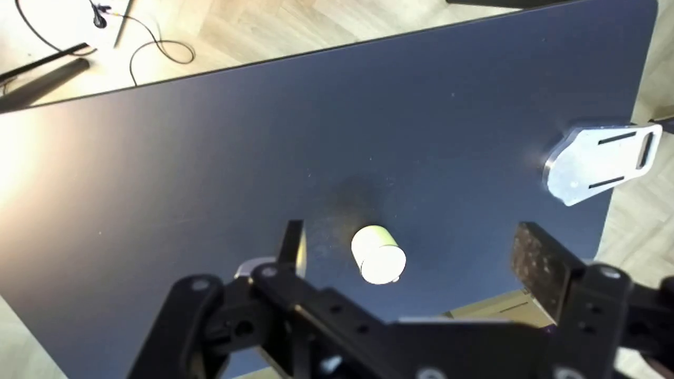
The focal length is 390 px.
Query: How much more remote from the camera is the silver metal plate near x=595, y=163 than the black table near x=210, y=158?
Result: 21.6 cm
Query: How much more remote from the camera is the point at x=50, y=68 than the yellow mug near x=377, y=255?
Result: 59.4 cm
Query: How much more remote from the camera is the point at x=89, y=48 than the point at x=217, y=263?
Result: 58.1 cm
